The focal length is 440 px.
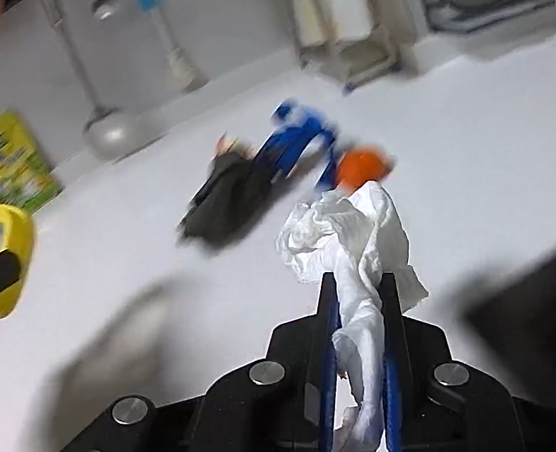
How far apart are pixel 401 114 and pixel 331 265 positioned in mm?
328

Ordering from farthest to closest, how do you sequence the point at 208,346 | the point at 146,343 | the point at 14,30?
the point at 14,30
the point at 146,343
the point at 208,346

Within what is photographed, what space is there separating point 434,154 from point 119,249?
319mm

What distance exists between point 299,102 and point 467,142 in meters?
0.279

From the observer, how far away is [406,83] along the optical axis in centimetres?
47.8

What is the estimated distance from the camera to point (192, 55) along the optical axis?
2.210ft

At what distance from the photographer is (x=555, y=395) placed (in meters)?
0.150

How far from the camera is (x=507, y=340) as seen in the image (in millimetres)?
184

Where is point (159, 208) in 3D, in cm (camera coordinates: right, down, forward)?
(-13.2, -1.7, 47.2)

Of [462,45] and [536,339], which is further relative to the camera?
[462,45]

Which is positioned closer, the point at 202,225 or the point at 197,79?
the point at 202,225

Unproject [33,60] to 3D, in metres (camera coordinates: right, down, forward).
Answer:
(-0.425, -0.260, 0.614)

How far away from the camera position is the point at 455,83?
0.429m

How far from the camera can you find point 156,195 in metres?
0.504

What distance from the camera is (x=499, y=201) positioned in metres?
0.260

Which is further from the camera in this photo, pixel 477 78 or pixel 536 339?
pixel 477 78

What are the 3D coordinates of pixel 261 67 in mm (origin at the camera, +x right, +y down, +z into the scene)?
(-34, -264, 702)

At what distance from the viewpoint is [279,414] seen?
0.248ft

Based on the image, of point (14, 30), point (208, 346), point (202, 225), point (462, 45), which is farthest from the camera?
point (14, 30)

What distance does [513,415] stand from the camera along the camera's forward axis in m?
0.061

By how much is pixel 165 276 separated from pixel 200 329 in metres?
0.086

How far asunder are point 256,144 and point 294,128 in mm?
136
